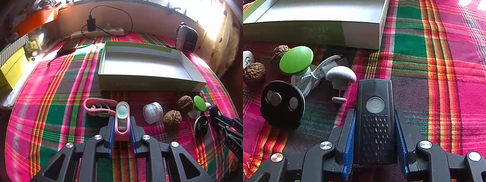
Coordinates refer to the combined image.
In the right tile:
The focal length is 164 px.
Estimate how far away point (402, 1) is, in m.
0.25
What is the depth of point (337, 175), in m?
0.06
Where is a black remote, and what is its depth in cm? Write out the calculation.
Position in the image: (375, 120)
Endpoints: (355, 122), (395, 122)
Apparent size = 395 − 355 = 40 px
Actual size ≈ 2.6 cm
Distance from the camera = focal length × actual size / apparent size = 164 × 2.6 / 40 = 10.7 cm
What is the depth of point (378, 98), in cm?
11.4
